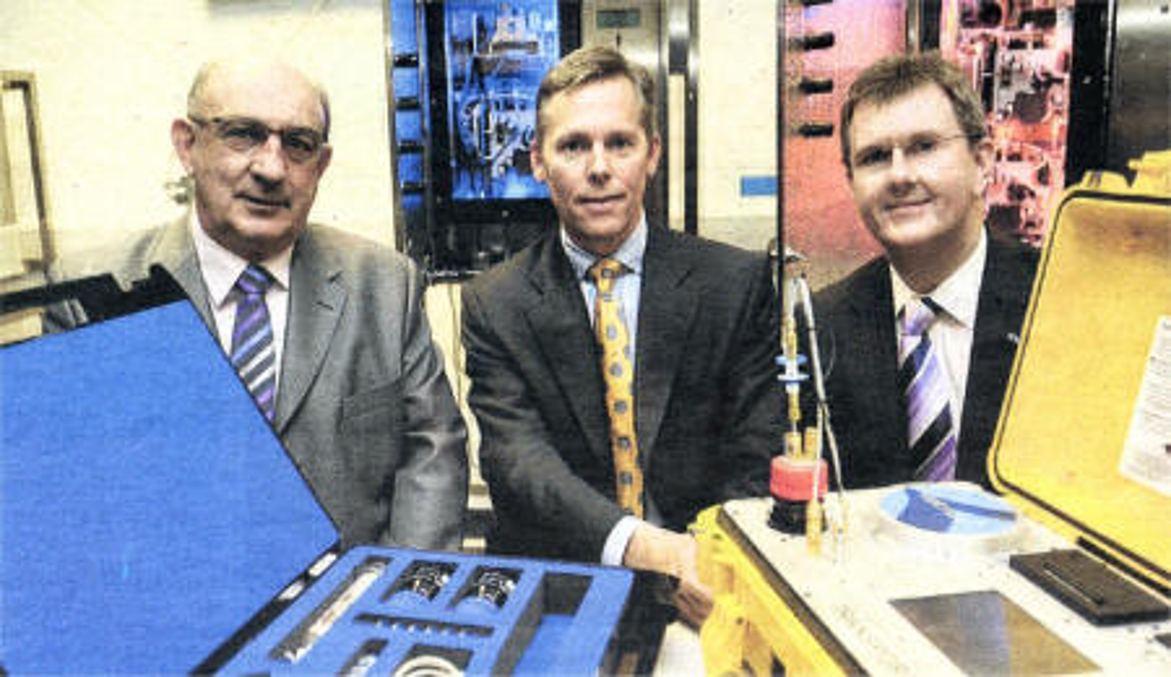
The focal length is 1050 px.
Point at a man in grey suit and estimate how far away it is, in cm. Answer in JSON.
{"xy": [667, 350], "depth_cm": 129.7}
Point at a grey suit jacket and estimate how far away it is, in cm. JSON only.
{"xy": [342, 381], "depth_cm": 120.4}
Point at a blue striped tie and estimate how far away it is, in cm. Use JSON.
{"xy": [925, 394], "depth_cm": 114.6}
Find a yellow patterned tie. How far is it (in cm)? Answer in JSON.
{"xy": [618, 386], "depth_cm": 130.2}
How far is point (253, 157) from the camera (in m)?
1.16
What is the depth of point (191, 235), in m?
1.23
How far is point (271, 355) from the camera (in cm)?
118.7
